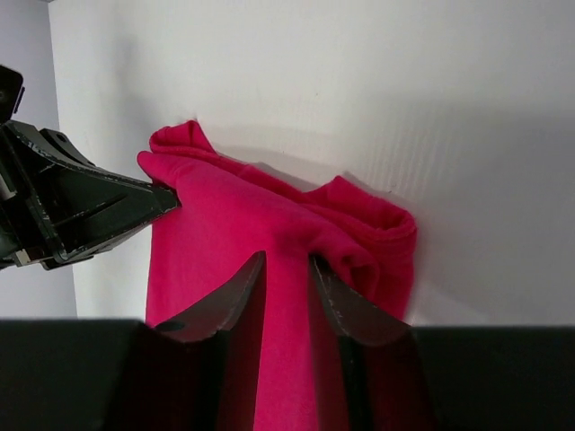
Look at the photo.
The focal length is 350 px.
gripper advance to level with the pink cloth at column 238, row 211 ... 1.4 in
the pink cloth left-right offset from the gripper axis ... left by 0.9 in
